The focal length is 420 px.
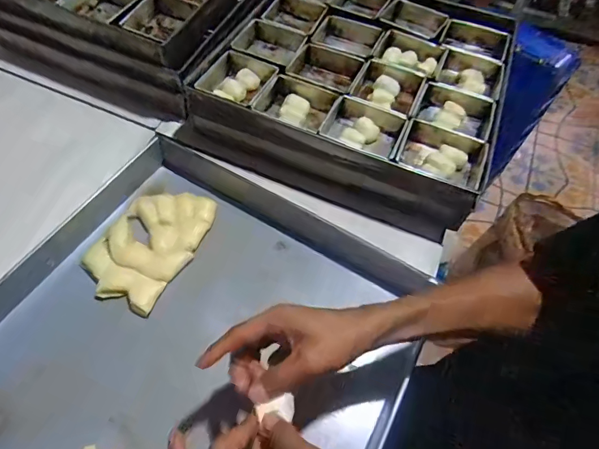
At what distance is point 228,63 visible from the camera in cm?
65.7

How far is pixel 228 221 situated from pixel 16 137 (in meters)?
0.491

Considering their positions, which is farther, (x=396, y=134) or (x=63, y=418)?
(x=396, y=134)

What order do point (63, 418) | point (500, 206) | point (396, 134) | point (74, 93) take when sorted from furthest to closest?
point (500, 206) → point (74, 93) → point (396, 134) → point (63, 418)

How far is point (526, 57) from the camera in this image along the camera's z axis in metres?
1.308

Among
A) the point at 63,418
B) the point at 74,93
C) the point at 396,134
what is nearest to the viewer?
the point at 63,418

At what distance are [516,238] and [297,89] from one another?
75.4 centimetres

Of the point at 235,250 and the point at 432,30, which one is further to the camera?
the point at 432,30

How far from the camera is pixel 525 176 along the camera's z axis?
5.972 feet

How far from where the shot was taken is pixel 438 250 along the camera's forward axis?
62.1 centimetres

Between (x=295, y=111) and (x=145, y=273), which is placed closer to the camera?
(x=145, y=273)

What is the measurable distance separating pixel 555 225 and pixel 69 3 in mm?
1199

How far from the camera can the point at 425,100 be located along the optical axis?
66.6 cm

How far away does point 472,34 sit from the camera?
75.8 cm

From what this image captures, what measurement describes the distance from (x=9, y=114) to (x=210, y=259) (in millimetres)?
511

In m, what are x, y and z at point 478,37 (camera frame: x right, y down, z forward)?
(0.326, -0.343, 0.756)

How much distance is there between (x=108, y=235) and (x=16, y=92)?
15.17 inches

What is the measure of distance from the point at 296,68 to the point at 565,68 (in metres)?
1.107

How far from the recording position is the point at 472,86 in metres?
0.721

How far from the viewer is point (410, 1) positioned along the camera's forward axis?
0.780 metres

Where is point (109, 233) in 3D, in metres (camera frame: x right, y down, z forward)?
(-0.270, 0.013, 0.579)

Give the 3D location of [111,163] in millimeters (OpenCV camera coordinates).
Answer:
(-352, -114, 753)

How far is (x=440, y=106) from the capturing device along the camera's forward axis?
668 millimetres
